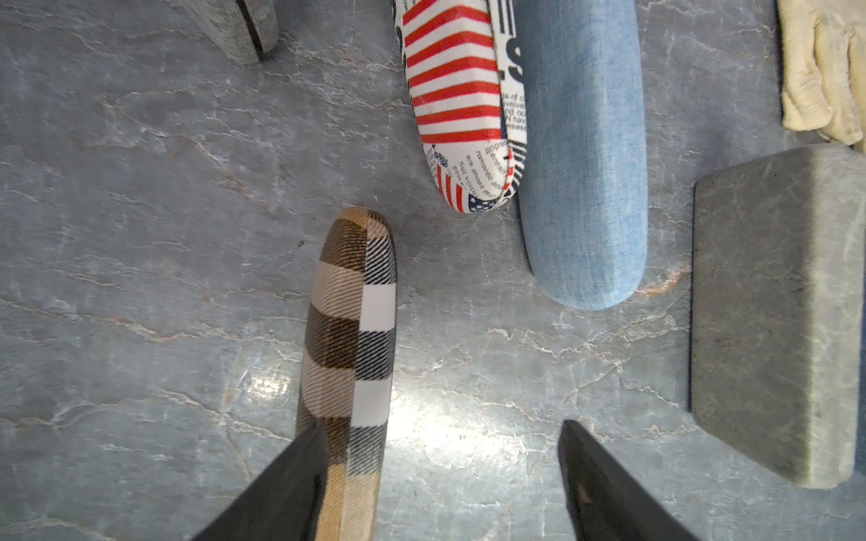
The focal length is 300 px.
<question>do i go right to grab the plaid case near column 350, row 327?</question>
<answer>No</answer>
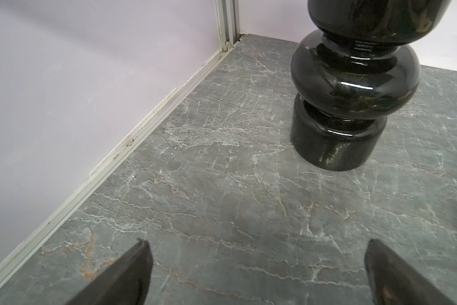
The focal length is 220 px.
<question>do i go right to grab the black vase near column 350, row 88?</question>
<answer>Yes</answer>
